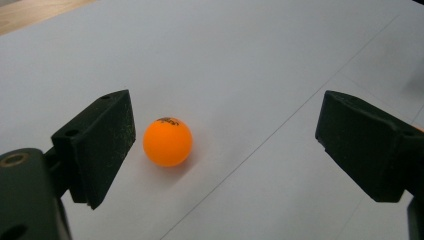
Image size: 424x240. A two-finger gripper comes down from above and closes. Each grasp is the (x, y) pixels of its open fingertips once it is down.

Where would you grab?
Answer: [[134, 159], [204, 141]]

